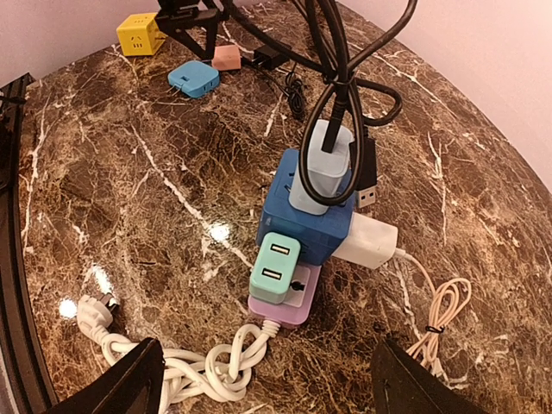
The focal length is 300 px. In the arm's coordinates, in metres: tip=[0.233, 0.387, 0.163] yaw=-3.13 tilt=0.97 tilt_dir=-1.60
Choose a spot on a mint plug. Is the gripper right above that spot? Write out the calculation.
Mint plug: pixel (276, 266)
Spot straight below the gripper: (258, 361)
Offset right in the image ≈ 0.010 m
Offset up in the image ≈ 0.060 m
Image right, in the arm's axes = (cos(yaw), sin(yaw)) = (cos(-3.13), sin(-3.13)) = (-1.000, -0.012)
Image up, in the arm's axes = (-sin(yaw), cos(yaw)) = (0.012, -1.000)
Move = offset right × image right + offset up × image up = 0.010 × (-1.000, -0.012) + 0.060 × (0.012, -1.000) = (-0.009, -0.060) m
Target = tip + move = (0.233, 0.387) + (-0.009, -0.060) = (0.224, 0.327) m
Length of the move = √((-0.009)² + (-0.060)²) = 0.061 m
Lined up (within 0.02 m)? 0.061 ≥ 0.02, so no
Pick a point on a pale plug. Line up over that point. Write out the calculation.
Pale plug: pixel (322, 172)
Spot straight below the gripper: (258, 361)
Offset right in the image ≈ 0.030 m
Offset up in the image ≈ 0.091 m
Image right, in the arm's axes = (cos(yaw), sin(yaw)) = (cos(-3.13), sin(-3.13)) = (-1.000, -0.012)
Image up, in the arm's axes = (-sin(yaw), cos(yaw)) = (0.012, -1.000)
Move = offset right × image right + offset up × image up = 0.030 × (-1.000, -0.012) + 0.091 × (0.012, -1.000) = (-0.029, -0.091) m
Target = tip + move = (0.233, 0.387) + (-0.029, -0.091) = (0.204, 0.296) m
Length of the move = √((-0.029)² + (-0.091)²) = 0.096 m
Lined up before moving (within 0.02 m)? 0.096 ≥ 0.02, so no
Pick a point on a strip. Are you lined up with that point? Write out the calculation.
Strip: pixel (283, 311)
Spot straight below the gripper: (258, 361)
Offset right in the image ≈ 0.018 m
Offset up in the image ≈ 0.038 m
Image right, in the arm's axes = (cos(yaw), sin(yaw)) = (cos(-3.13), sin(-3.13)) = (-1.000, -0.012)
Image up, in the arm's axes = (-sin(yaw), cos(yaw)) = (0.012, -1.000)
Move = offset right × image right + offset up × image up = 0.018 × (-1.000, -0.012) + 0.038 × (0.012, -1.000) = (-0.018, -0.038) m
Target = tip + move = (0.233, 0.387) + (-0.018, -0.038) = (0.215, 0.349) m
Length of the move = √((-0.018)² + (-0.038)²) = 0.042 m
Lined up (within 0.02 m)? 0.042 ≥ 0.02, so no
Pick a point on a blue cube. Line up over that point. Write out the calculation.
Blue cube: pixel (307, 215)
Spot straight below the gripper: (258, 361)
Offset right in the image ≈ 0.029 m
Offset up in the image ≈ 0.089 m
Image right, in the arm's axes = (cos(yaw), sin(yaw)) = (cos(-3.13), sin(-3.13)) = (-1.000, -0.012)
Image up, in the arm's axes = (-sin(yaw), cos(yaw)) = (0.012, -1.000)
Move = offset right × image right + offset up × image up = 0.029 × (-1.000, -0.012) + 0.089 × (0.012, -1.000) = (-0.028, -0.089) m
Target = tip + move = (0.233, 0.387) + (-0.028, -0.089) = (0.205, 0.298) m
Length of the move = √((-0.028)² + (-0.089)²) = 0.093 m
Lined up before moving (within 0.02 m)? 0.093 ≥ 0.02, so no
